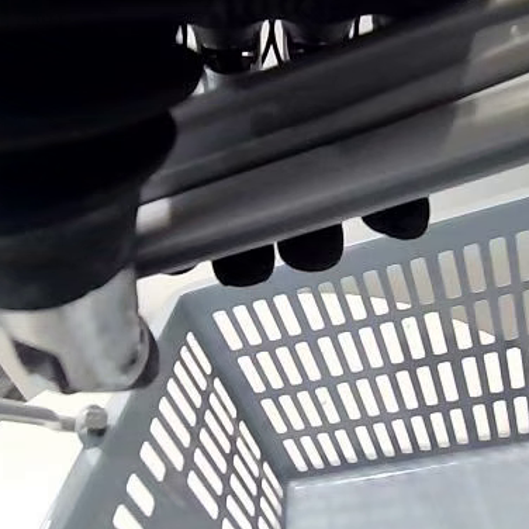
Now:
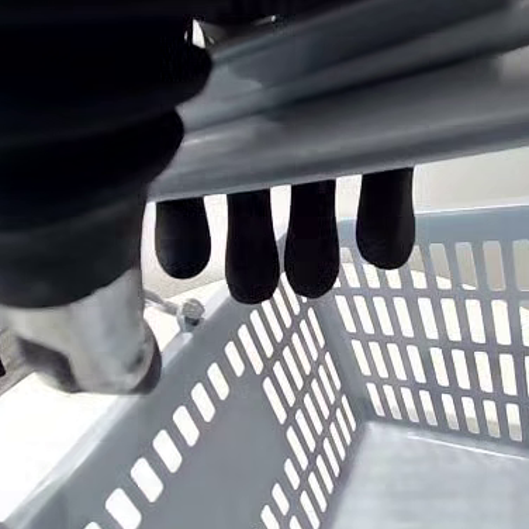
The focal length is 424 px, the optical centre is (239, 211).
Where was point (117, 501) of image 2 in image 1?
out of view
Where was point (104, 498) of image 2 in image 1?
out of view
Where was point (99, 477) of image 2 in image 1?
out of view
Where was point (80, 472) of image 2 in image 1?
out of view
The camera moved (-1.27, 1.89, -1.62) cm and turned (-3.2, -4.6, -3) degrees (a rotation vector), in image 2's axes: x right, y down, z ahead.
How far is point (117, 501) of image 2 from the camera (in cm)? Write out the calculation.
Match in image 1: out of view, so can't triangulate
Estimated depth ≈ 17.2 cm
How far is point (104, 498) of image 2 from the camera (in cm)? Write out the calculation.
Match in image 1: out of view, so can't triangulate
Estimated depth ≈ 16.3 cm
